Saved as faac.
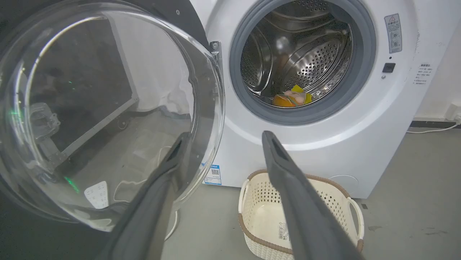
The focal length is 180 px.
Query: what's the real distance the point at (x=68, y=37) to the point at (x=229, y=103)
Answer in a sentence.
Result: The estimated distance from the point at (x=229, y=103) to the point at (x=68, y=37) is 38.7 cm.
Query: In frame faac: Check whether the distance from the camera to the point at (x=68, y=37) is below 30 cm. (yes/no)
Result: Yes
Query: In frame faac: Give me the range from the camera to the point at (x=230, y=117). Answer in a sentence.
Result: The point at (x=230, y=117) appears at a camera distance of 53.7 cm.
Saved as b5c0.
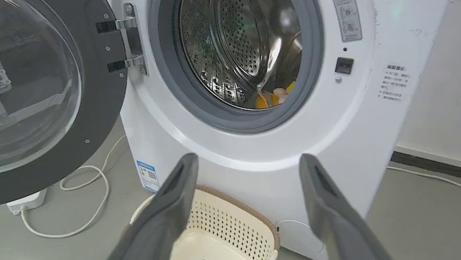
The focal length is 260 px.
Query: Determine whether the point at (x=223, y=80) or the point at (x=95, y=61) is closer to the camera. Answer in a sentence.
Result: Of the point at (x=223, y=80) and the point at (x=95, y=61), the camera is closer to the point at (x=95, y=61).
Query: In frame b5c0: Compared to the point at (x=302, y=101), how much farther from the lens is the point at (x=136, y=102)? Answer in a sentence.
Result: The depth gap between the point at (x=302, y=101) and the farther point at (x=136, y=102) is 18.9 cm.
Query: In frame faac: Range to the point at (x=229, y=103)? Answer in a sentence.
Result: The distance from the camera to the point at (x=229, y=103) is 51.3 cm.
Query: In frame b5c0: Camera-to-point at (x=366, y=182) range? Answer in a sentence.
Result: Looking through the camera, the point at (x=366, y=182) is about 41.5 cm away.
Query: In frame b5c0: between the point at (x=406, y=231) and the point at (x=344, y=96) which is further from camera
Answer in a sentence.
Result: Looking at the point at (x=406, y=231) and the point at (x=344, y=96), the one further back is the point at (x=406, y=231).
